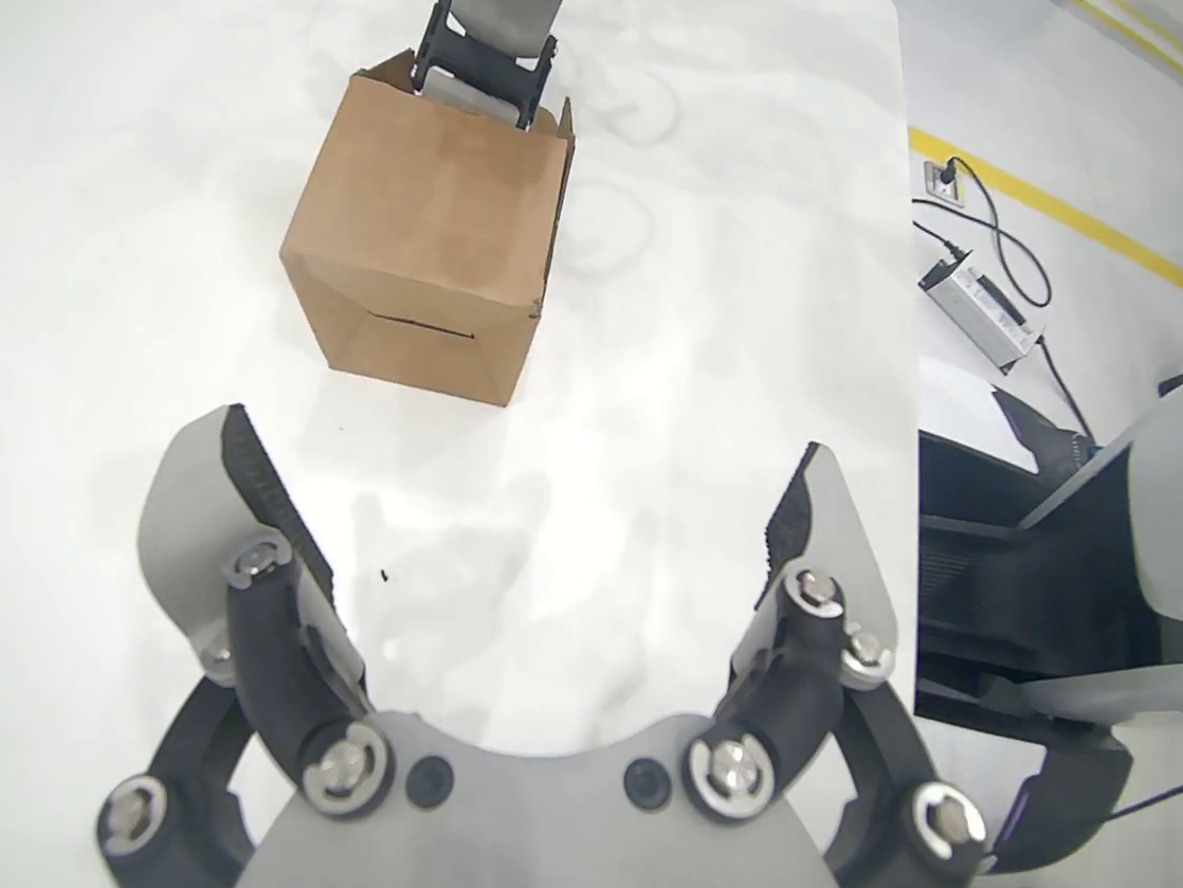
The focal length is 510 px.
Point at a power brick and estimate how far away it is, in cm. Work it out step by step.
Location: (978, 314)
Edges: (938, 263), (1025, 355)
Apparent span = √((1025 - 938)² + (355 - 263)²) = 127 px
True span ≈ 29.1 cm
Distance from the camera = focal length × true span / apparent span = 510 × 29.1 / 127 = 116.9 cm
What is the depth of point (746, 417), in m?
0.26
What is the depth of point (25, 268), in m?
0.20
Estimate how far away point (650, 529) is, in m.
0.23
